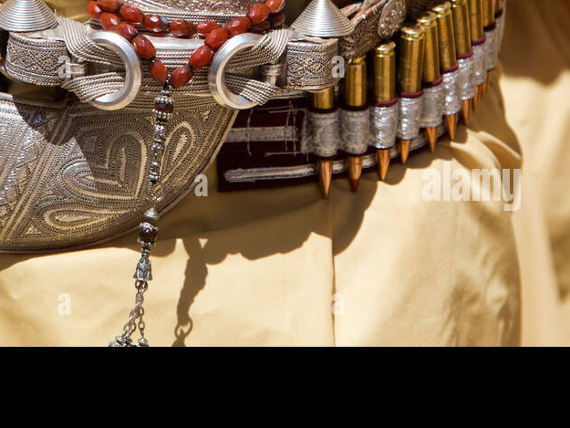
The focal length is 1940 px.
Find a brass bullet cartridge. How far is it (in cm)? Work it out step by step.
Location: (355, 105)
Edges: (353, 191), (356, 57)
Apparent size = √((356 - 353)² + (191 - 57)²) = 134 px
Physical size ≈ 6.4 cm
Depth = focal length · physical size / apparent size = 1940 · 6.4 / 134 = 92.7 cm
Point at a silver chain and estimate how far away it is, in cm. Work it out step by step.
Location: (148, 223)
Edges: (131, 344), (167, 83)
Apparent size = √((167 - 131)² + (344 - 83)²) = 263 px
Physical size ≈ 12.2 cm
Depth = focal length · physical size / apparent size = 1940 · 12.2 / 263 = 90.0 cm
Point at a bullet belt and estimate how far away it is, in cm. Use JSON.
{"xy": [253, 130], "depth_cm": 93.7}
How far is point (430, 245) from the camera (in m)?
0.954
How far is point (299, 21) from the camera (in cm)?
89.9
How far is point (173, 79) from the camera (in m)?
0.880
